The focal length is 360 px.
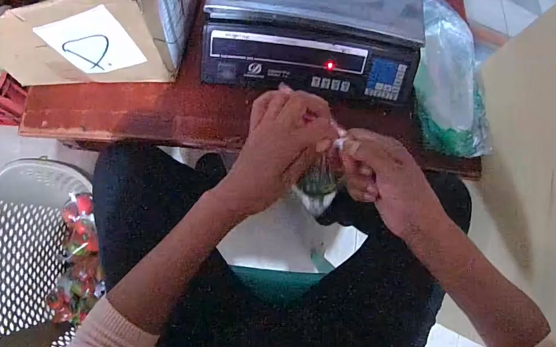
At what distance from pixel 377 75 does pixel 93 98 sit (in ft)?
1.560

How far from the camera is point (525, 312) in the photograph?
288 millimetres

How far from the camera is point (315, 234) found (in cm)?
95.4

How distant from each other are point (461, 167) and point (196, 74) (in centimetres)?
49.7

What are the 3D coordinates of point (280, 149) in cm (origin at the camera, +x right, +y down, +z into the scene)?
(0.3, -2.3, 35.0)

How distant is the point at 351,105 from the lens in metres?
0.566

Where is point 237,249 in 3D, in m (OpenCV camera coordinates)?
(-0.112, 0.205, 0.947)

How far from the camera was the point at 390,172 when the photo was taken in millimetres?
322

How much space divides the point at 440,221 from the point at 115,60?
0.460 meters

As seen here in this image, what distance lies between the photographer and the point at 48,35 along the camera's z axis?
34.7 cm

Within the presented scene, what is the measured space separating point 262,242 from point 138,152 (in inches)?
19.64

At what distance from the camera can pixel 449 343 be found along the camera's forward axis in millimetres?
950

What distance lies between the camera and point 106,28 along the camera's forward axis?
379 mm

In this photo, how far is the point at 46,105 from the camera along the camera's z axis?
0.532 meters

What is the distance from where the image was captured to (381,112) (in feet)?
1.867

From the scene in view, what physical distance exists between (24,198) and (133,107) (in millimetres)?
368

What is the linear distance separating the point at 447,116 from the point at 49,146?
1045 mm

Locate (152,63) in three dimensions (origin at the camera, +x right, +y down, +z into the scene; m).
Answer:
(-0.184, -0.162, 0.480)
